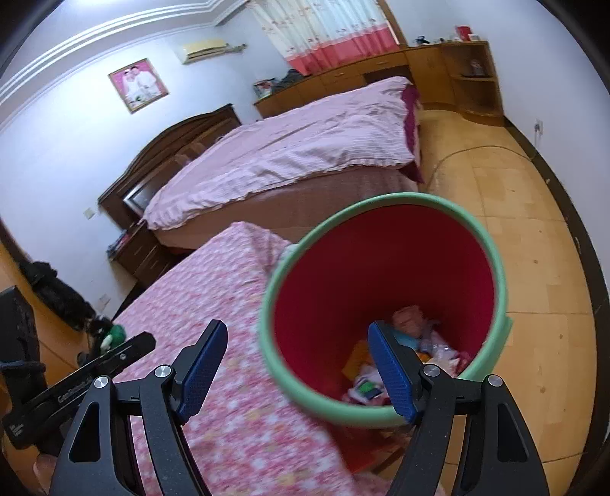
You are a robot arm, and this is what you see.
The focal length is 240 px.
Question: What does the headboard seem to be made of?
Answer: The headboard seems to be made of wood.

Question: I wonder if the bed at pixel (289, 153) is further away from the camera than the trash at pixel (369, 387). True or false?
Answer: True.

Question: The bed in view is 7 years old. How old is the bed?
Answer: 7 years old

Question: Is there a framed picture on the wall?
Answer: Yes, a framed picture hangs on the wall.

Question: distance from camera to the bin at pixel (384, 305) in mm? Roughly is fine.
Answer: 382 mm.

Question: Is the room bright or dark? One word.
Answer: Bright

